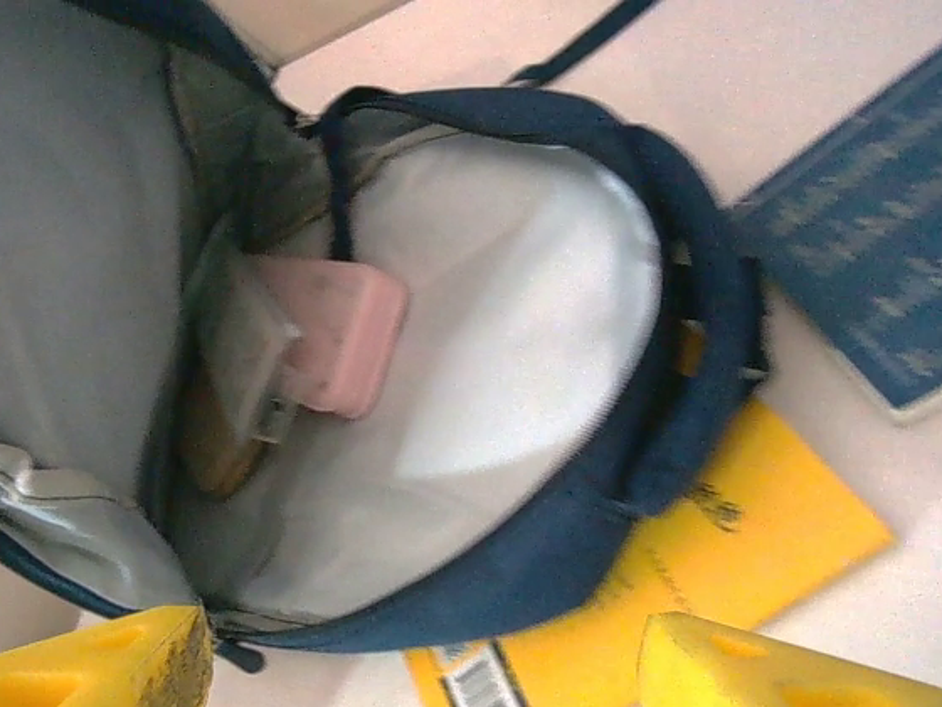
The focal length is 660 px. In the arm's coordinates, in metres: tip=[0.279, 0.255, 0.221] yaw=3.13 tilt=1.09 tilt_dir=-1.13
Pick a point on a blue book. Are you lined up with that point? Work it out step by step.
Blue book: at (873, 287)
Going straight down, the gripper lands at: (780, 694)
Gap right in the picture: about 0.064 m
Gap up in the picture: about 0.144 m
Picture right, in the arm's axes = (cos(yaw), sin(yaw)) = (cos(3.13), sin(3.13)) = (-1.000, 0.012)
Picture up, in the arm's axes = (-sin(yaw), cos(yaw)) = (-0.012, -1.000)
Move = gap right * picture right + gap up * picture up = 0.064 * (-1.000, 0.012) + 0.144 * (-0.012, -1.000) = (-0.066, -0.143) m
Target = tip + move = (0.279, 0.255) + (-0.066, -0.143) = (0.213, 0.112) m
Length of the move = sqrt((-0.066)^2 + (-0.143)^2) = 0.157 m
Lined up (within 0.02 m)? 0.157 >= 0.02, so no
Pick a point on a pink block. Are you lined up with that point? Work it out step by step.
Pink block: at (337, 337)
Going straight down, the gripper lands at: (780, 694)
Gap right in the picture: about -0.165 m
Gap up in the picture: about 0.178 m
Picture right, in the arm's axes = (cos(yaw), sin(yaw)) = (cos(3.13), sin(3.13)) = (-1.000, 0.012)
Picture up, in the arm's axes = (-sin(yaw), cos(yaw)) = (-0.012, -1.000)
Move = gap right * picture right + gap up * picture up = -0.165 * (-1.000, 0.012) + 0.178 * (-0.012, -1.000) = (0.163, -0.180) m
Target = tip + move = (0.279, 0.255) + (0.163, -0.180) = (0.442, 0.075) m
Length of the move = sqrt(0.163^2 + (-0.180)^2) = 0.243 m
Lined up (within 0.02 m)? 0.243 >= 0.02, so no
